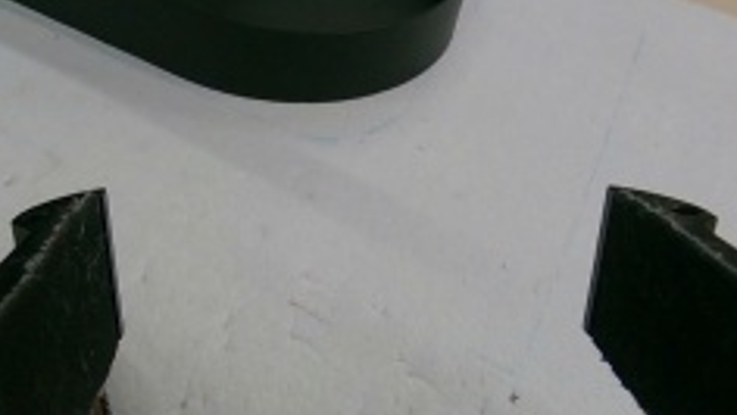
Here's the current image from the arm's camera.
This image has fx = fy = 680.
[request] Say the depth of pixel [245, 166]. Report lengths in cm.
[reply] ~22.6 centimetres.
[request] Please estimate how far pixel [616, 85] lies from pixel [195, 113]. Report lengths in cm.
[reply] ~17.3 centimetres.
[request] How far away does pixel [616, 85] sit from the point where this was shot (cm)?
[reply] ~29.6 centimetres.
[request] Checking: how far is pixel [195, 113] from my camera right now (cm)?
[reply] ~24.0 centimetres.
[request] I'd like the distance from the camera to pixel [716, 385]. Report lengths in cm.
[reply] ~8.5 centimetres.
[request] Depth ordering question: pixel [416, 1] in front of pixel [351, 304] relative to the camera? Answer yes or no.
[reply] No.
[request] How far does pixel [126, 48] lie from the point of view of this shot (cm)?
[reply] ~25.5 centimetres.
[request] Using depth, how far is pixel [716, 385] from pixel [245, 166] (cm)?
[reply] ~16.7 centimetres.
